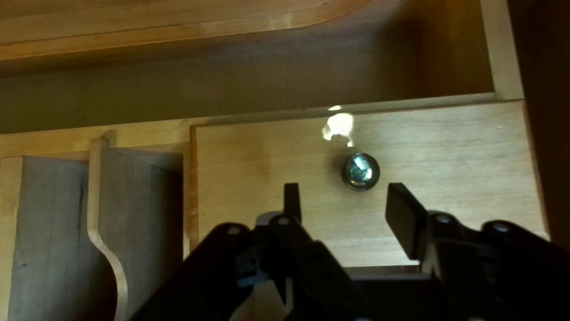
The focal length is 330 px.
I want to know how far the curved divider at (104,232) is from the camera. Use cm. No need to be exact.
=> ~22 centimeters
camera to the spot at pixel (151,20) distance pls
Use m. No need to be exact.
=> ~0.35 meters
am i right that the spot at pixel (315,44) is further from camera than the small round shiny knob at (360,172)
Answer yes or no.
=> yes
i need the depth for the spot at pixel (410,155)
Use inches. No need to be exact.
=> ~8 inches
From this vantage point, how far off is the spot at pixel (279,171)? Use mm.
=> ~200 millimeters
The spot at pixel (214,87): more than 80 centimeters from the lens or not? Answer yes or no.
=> no
